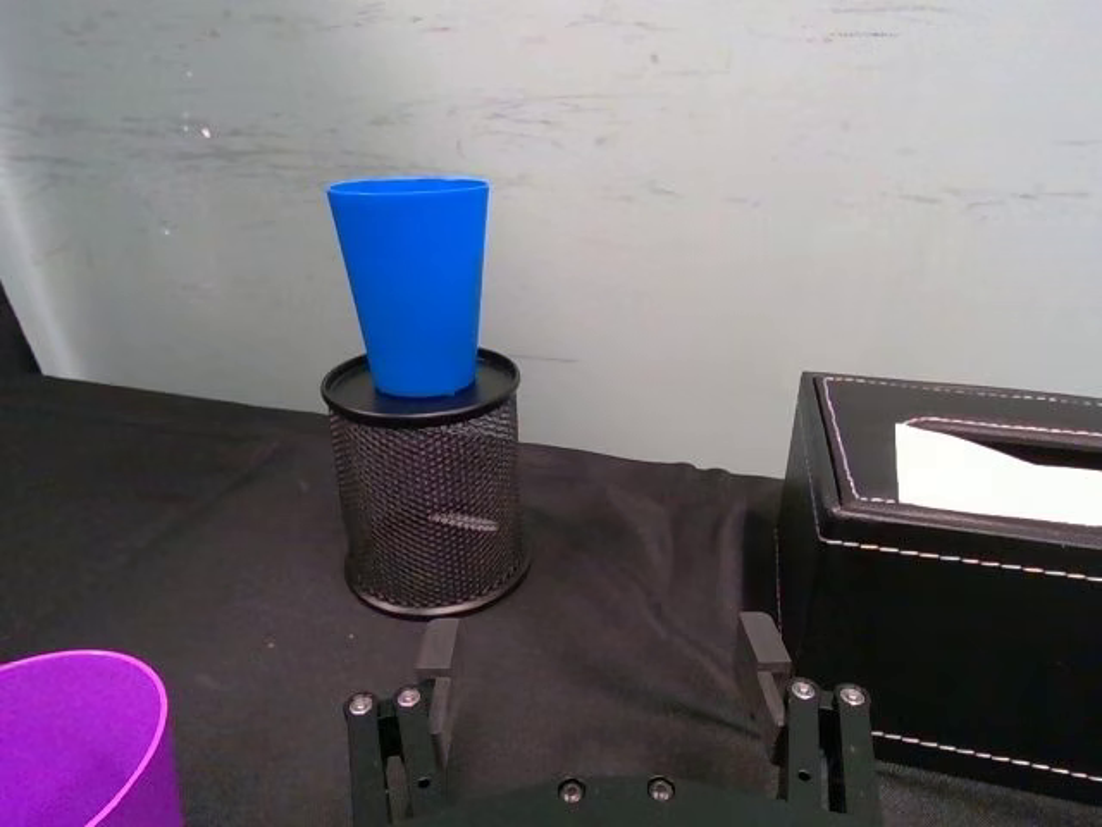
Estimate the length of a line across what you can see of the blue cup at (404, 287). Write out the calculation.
True size ~ 4.9 cm
Endpoints: (352, 287), (479, 287)
Size in the image = 479 - 352 = 127 px
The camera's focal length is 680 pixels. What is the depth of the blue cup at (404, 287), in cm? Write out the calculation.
Distance from the camera = focal length * true size / size in the image = 680 * 4.9 / 127 = 26.2 cm
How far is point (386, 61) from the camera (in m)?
0.670
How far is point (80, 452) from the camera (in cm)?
43.4
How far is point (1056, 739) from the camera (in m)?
0.203
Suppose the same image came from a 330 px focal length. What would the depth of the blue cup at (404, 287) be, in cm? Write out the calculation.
Distance from the camera = focal length * true size / size in the image = 330 * 4.9 / 127 = 12.7 cm
